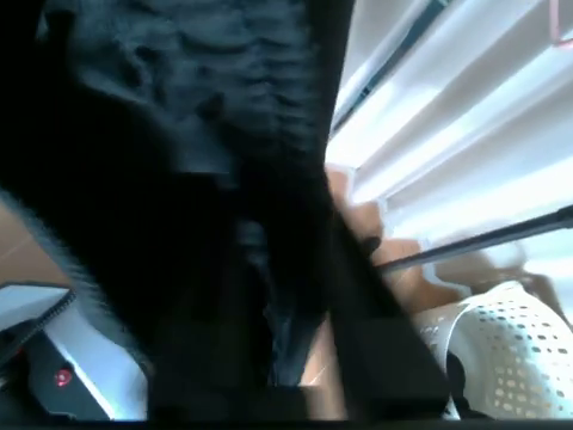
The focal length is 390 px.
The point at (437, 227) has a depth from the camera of 1128 mm.
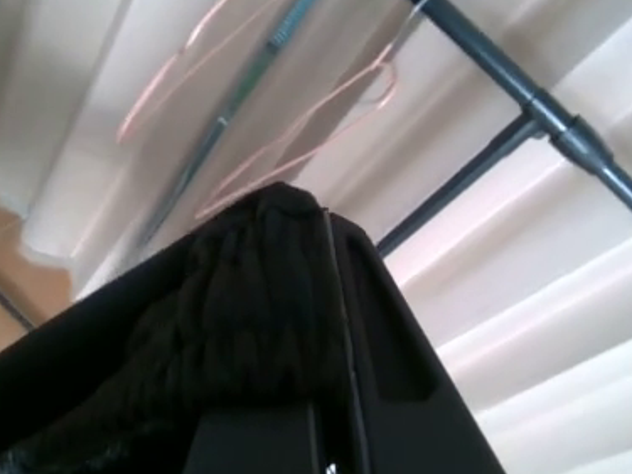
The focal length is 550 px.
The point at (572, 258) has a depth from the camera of 835 mm.
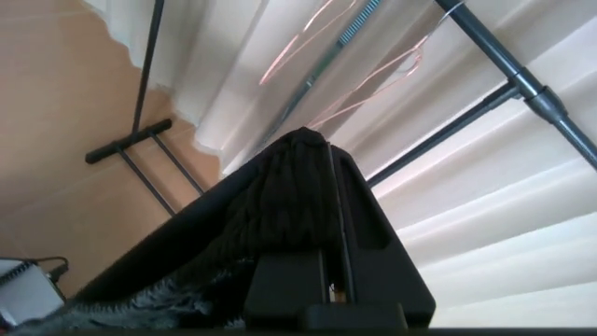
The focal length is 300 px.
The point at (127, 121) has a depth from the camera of 1394 mm.
